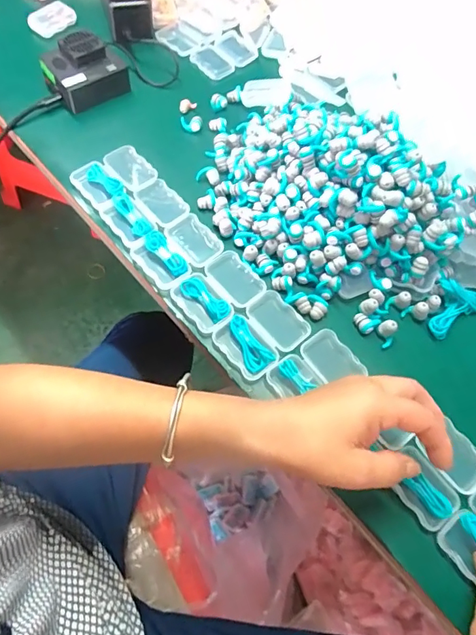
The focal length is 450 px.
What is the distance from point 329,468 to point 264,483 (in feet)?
2.372

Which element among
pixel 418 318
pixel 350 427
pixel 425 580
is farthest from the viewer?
pixel 418 318

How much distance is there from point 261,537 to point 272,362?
1.981 ft

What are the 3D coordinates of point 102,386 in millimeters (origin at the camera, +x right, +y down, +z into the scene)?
(-91, 45, 299)

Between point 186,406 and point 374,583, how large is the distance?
2.487ft

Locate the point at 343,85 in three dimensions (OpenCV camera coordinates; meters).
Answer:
(0.130, -0.290, 0.543)

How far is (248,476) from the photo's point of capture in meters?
0.944

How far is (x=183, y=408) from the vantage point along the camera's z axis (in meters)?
0.292

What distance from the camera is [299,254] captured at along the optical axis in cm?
41.9

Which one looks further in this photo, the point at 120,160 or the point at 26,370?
the point at 120,160

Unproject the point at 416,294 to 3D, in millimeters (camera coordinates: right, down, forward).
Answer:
(168, -24, 429)

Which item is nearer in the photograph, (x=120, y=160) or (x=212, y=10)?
(x=120, y=160)

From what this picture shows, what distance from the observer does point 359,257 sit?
40.6 cm

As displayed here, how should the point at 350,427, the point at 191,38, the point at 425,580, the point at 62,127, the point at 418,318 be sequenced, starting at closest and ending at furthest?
the point at 350,427 < the point at 425,580 < the point at 418,318 < the point at 62,127 < the point at 191,38

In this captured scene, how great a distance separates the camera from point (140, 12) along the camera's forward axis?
0.514m

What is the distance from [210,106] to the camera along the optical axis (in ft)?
1.661

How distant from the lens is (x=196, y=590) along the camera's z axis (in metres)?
0.536

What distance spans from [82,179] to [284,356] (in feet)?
0.885

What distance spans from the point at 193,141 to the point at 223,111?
59 millimetres

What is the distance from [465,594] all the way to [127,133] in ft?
1.693

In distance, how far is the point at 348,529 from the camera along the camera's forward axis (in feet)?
2.950

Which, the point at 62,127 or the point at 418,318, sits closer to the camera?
the point at 418,318

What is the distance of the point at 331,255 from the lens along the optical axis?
40.3 centimetres
